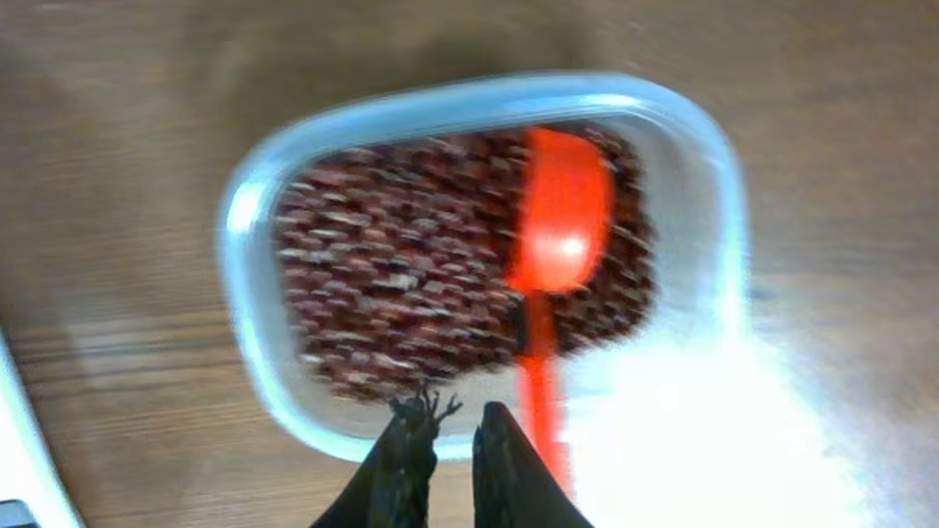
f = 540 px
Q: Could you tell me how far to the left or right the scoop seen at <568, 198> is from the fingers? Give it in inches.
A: 1.4in to the right to line up with the scoop seen at <568, 198>.
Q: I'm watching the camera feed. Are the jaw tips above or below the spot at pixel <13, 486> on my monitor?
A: The jaw tips appear above the spot at pixel <13, 486> in the image.
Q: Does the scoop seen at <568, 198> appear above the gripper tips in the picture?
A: Yes.
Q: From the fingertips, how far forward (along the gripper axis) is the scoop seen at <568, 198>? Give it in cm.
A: 9.2cm ahead.
